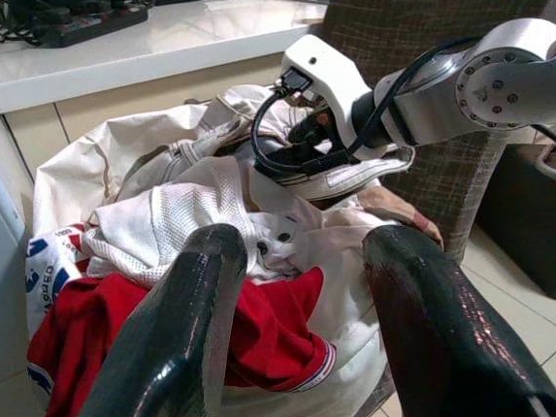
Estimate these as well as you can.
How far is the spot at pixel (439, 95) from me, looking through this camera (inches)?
The depth is 10.5 in.

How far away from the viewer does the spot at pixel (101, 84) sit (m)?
Maybe 0.529 m.

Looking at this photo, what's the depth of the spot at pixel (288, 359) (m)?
The spot at pixel (288, 359) sits about 0.245 m away.

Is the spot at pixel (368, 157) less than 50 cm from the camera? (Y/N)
Y

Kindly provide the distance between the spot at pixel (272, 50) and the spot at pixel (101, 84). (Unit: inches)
Estimated: 11.4 in.

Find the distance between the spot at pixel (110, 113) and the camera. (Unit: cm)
Roughly 56.2 cm.

